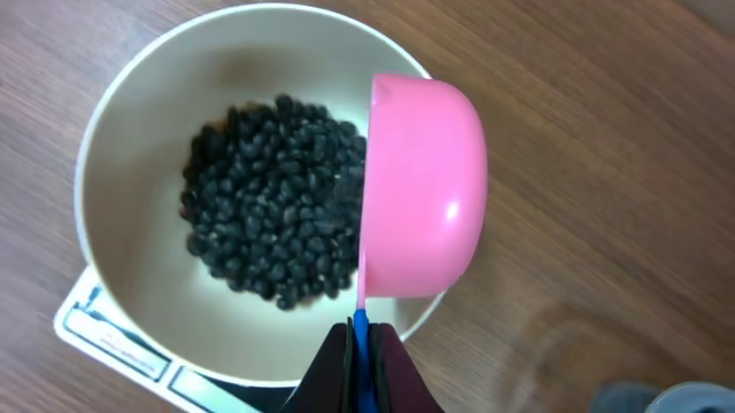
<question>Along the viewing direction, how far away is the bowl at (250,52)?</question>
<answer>around 0.184 metres</answer>
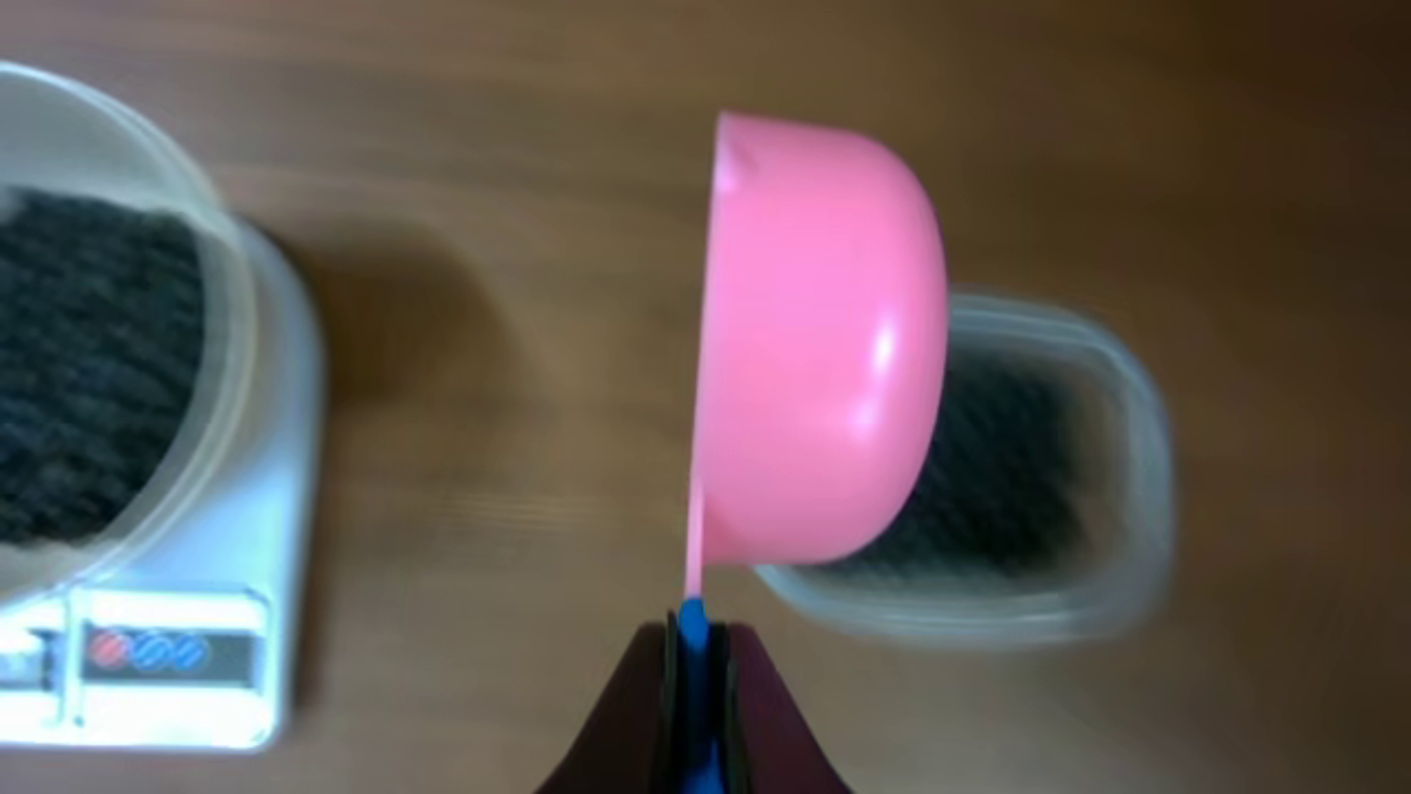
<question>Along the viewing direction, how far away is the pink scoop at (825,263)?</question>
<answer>around 0.090 metres</answer>
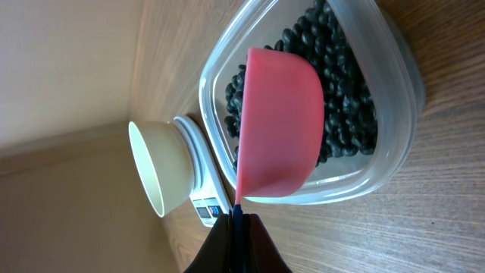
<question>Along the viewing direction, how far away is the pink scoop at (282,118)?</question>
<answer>around 0.091 metres</answer>
